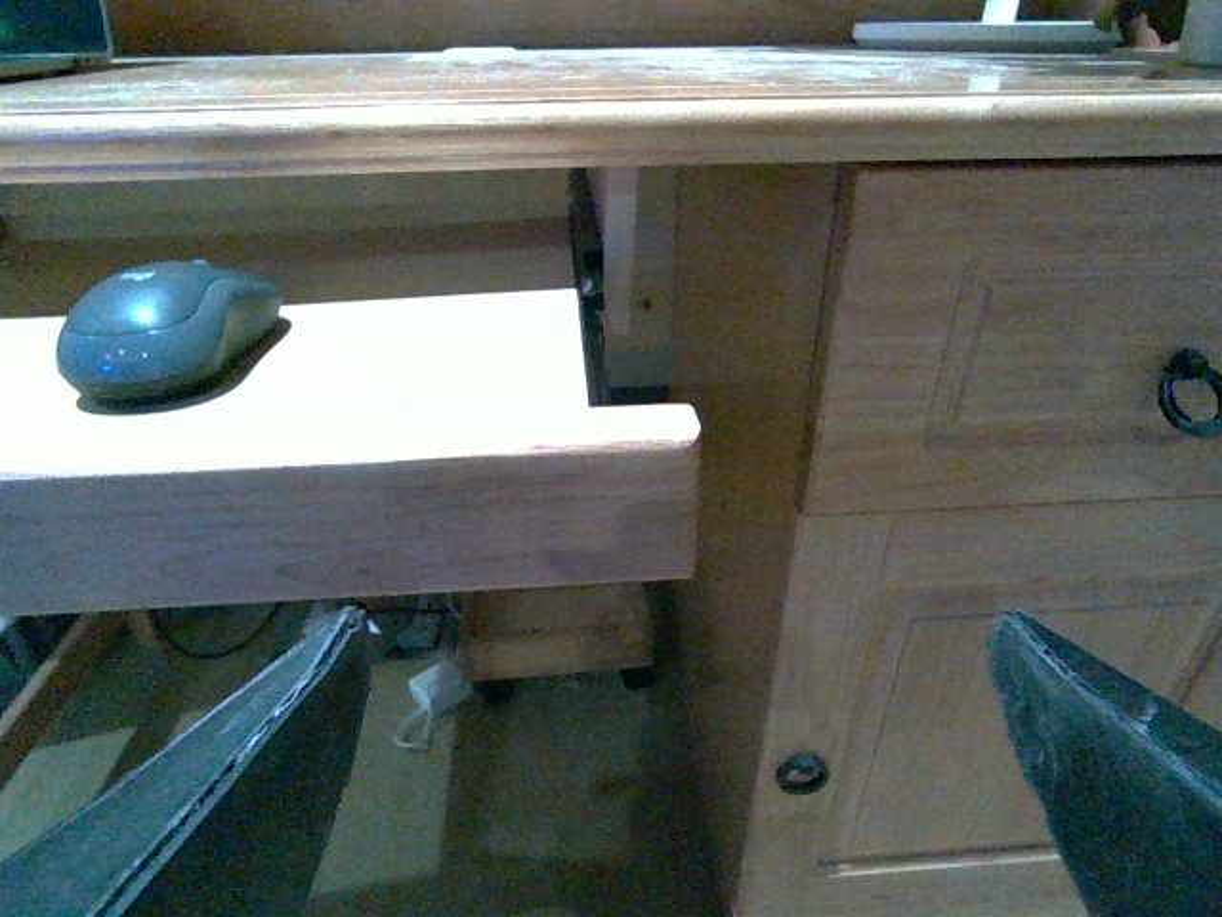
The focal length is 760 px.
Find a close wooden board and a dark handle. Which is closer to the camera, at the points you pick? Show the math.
Close wooden board: at (655, 106), depth ≈ 32.2 cm
Dark handle: at (1186, 363), depth ≈ 40.5 cm
Comparison: 32.2 < 40.5
Closer: close wooden board
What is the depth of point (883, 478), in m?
0.441
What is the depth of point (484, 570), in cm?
21.9
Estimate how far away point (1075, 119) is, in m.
0.330
